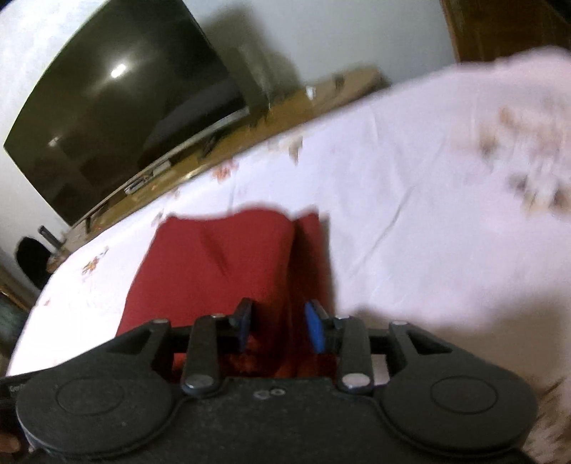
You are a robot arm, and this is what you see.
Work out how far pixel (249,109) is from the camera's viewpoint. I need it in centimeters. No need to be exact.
86 centimeters

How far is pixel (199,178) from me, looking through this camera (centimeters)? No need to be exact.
55 centimeters

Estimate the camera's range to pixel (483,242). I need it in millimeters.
188 millimeters

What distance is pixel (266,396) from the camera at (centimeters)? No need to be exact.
5 centimeters

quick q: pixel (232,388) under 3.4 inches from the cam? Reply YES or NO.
YES

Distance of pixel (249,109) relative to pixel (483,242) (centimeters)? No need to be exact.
88 centimeters

